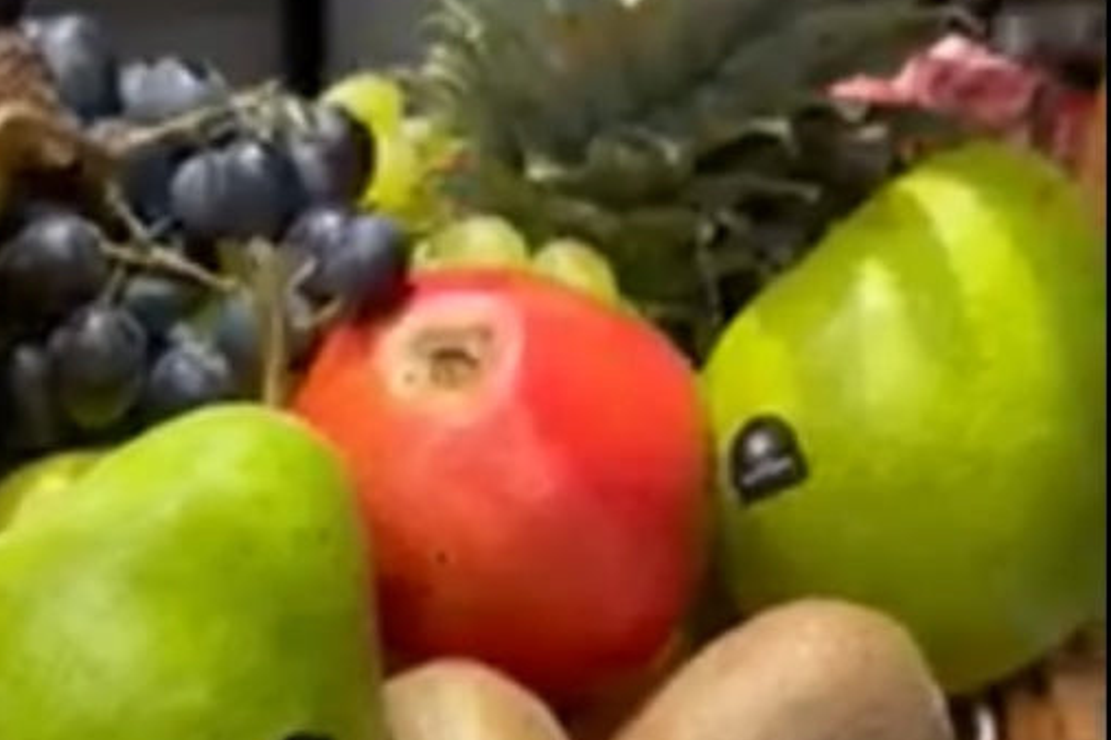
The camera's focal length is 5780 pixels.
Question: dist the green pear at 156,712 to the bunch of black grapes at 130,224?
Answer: 0.149 metres

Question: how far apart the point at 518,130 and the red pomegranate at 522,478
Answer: 0.186 metres

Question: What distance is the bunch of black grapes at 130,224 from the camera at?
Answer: 1.172 metres

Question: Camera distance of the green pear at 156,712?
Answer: 1.057 metres

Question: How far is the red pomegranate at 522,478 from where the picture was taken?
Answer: 1.146 metres

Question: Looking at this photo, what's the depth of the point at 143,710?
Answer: 1.057 metres

